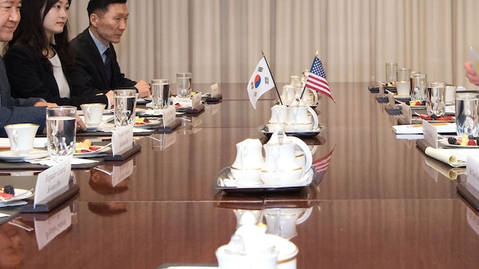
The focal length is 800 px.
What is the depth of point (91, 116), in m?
3.266
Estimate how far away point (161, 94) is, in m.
3.872
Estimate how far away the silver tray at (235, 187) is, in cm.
192.6
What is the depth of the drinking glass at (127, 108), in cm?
299.6
